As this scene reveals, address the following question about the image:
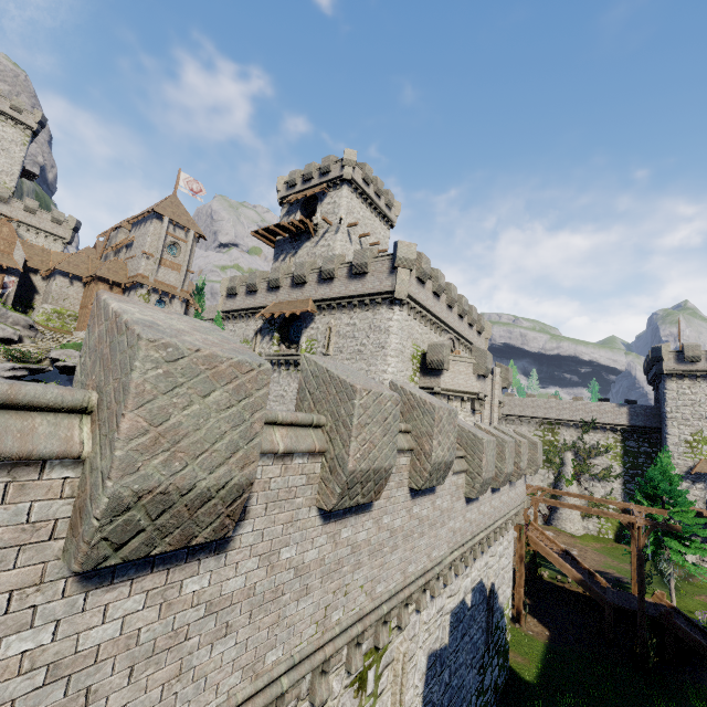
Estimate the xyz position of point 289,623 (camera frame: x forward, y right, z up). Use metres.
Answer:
(4.68, -0.84, -3.58)

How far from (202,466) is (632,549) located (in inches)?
1265

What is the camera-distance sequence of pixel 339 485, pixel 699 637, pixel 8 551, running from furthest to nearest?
1. pixel 699 637
2. pixel 339 485
3. pixel 8 551

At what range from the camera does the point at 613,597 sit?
72.9 ft

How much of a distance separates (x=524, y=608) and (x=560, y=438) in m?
28.6

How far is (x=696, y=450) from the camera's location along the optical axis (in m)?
37.4

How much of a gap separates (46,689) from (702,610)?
3862 cm

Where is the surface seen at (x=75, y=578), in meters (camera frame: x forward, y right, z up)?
(2.79, -2.19, -1.77)

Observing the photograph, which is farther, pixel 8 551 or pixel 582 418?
pixel 582 418

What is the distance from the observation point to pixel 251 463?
3.54 metres

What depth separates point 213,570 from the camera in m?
3.78

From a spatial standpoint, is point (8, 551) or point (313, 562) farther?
point (313, 562)

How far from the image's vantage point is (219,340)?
3.74m

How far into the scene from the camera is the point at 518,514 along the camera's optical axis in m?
18.0

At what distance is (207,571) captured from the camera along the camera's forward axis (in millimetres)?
3713

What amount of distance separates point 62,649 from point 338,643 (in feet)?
14.0

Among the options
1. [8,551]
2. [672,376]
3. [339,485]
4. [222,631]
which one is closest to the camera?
[8,551]

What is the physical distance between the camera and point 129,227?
48531 mm

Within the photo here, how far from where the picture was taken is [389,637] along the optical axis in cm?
743

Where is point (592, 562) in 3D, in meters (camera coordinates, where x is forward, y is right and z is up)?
(34.59, 23.40, -20.49)

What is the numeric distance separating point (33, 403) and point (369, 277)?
23816 mm

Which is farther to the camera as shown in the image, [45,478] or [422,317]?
[422,317]

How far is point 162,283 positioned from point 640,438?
6073 centimetres
